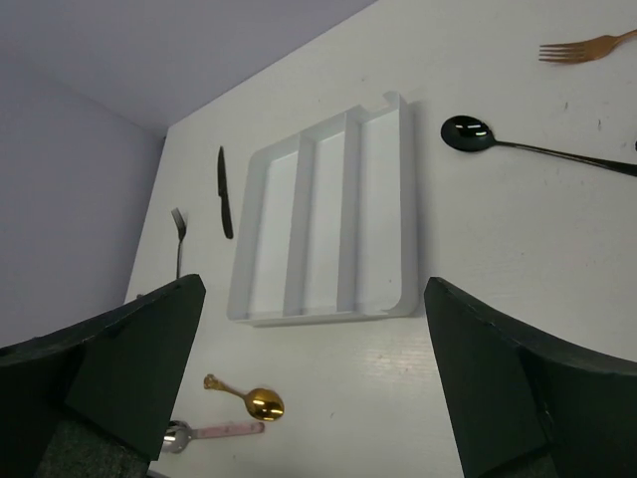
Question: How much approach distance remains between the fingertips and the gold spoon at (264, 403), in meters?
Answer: 0.066

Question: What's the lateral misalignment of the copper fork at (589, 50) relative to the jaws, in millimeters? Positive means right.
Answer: +251

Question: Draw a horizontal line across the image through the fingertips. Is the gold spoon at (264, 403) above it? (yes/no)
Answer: no

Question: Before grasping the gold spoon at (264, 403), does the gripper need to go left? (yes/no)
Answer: yes

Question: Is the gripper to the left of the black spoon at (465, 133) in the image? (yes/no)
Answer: yes

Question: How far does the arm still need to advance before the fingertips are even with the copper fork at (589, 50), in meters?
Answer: 0.289

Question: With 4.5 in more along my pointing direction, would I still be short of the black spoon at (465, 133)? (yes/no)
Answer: yes

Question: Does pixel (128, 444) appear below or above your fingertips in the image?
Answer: below

